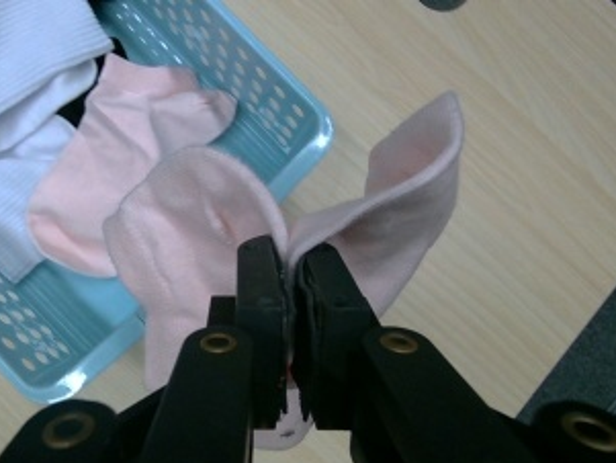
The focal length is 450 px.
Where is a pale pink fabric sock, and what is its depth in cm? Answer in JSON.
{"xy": [154, 115], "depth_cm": 28.4}
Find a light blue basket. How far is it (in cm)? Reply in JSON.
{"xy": [54, 324], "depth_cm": 28.9}
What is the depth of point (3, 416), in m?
0.29
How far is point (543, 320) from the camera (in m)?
0.32
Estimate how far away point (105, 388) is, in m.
0.30
